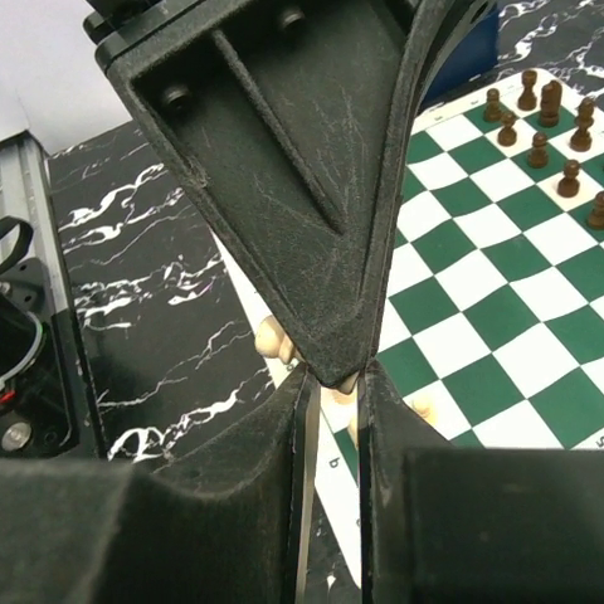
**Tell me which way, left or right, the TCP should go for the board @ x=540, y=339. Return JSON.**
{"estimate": "right"}

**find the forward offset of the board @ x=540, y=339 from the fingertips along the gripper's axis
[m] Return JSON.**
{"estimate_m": 0.120}

